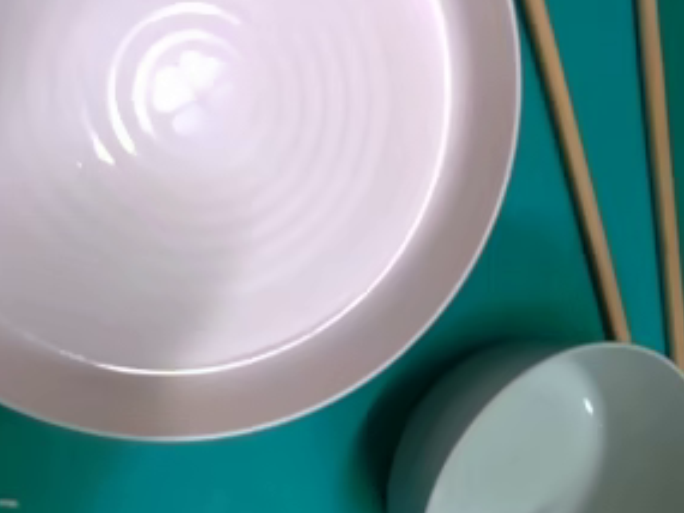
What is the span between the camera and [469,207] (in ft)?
0.804

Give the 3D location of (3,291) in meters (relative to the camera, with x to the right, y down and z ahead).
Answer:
(-0.087, 0.009, 0.209)

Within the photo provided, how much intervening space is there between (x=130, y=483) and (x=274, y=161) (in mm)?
106

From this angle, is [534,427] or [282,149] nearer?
[282,149]

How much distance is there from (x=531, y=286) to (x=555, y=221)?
2.5 cm

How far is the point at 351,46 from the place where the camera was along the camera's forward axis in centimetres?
23.4

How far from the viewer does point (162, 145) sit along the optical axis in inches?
8.66

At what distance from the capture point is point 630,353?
0.249 metres

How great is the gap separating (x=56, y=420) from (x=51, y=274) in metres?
0.039

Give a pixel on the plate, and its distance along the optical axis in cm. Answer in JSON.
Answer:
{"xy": [130, 111], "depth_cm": 21.6}

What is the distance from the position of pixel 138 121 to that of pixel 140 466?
0.334ft

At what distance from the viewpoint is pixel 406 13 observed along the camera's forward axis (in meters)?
0.239

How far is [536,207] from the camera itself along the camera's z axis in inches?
10.70

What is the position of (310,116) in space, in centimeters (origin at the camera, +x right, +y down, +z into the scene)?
(-0.9, -4.1, 23.4)

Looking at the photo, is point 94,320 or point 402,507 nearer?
point 94,320

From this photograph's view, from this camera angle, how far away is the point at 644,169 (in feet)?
0.937

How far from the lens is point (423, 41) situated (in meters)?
0.243

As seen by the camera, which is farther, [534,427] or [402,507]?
[534,427]
